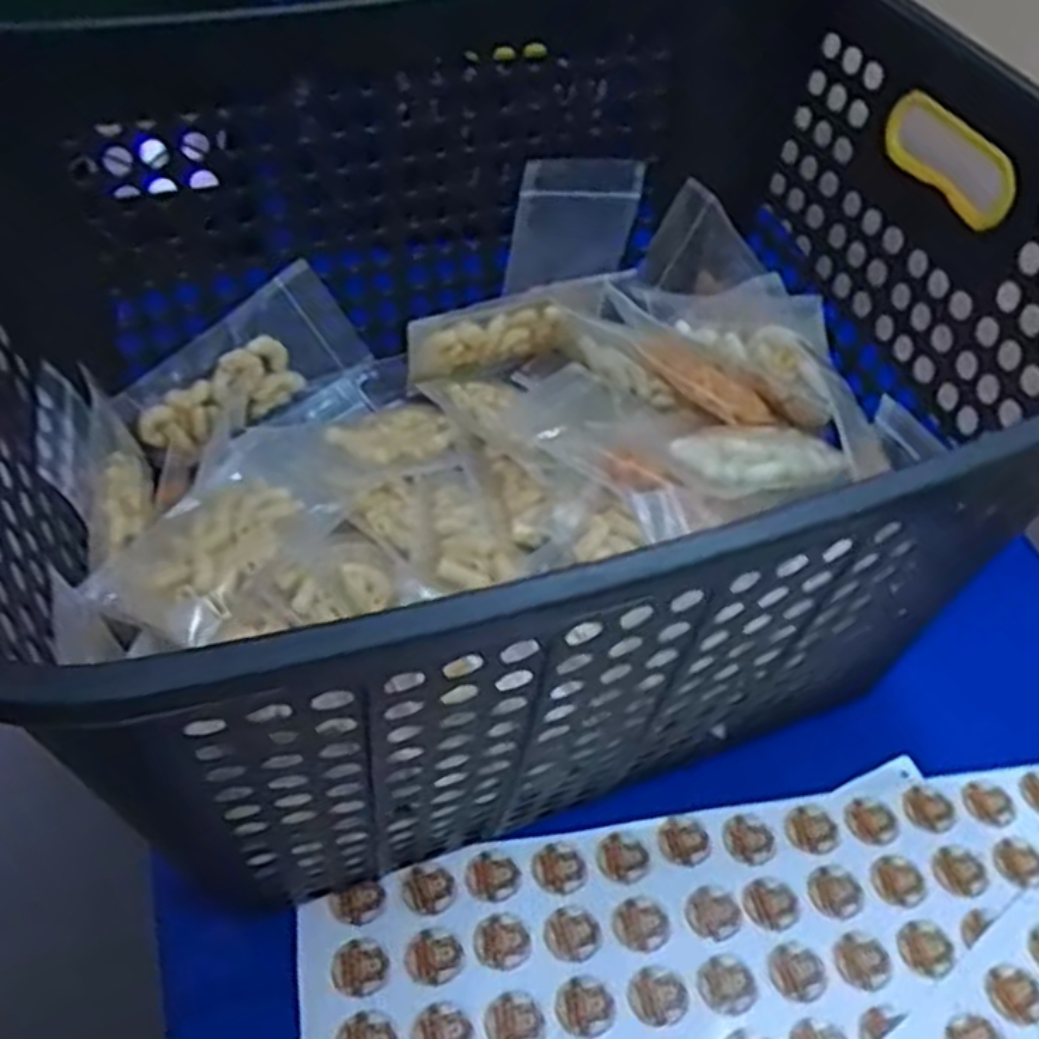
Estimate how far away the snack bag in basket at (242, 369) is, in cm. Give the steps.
Opposite edges: (155, 500), (372, 355)
Real span: about 18.1 cm
Span in pixels = sqrt((372 - 155)^2 + (500 - 355)^2) = 261 px
Focal length: about 1010 px
Depth = focal length * real span / span in pixels = 1010 * 18.1 / 261 = 70.0 cm
